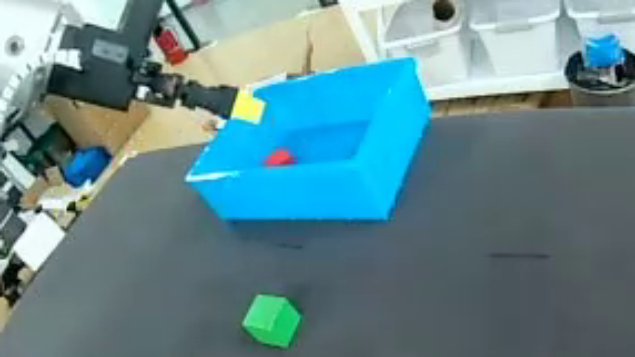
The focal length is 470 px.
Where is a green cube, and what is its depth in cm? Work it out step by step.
Pixel: (271, 320)
Opposite edges: (247, 310), (297, 330)
Apparent span = √((297 - 247)² + (330 - 310)²) = 54 px
True span ≈ 4.3 cm
Depth = focal length · true span / apparent span = 470 · 4.3 / 54 = 37.4 cm
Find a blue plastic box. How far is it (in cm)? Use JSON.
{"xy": [351, 123], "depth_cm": 54.6}
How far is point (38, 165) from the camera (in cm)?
318.9
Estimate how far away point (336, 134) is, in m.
0.55
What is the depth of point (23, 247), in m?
2.20
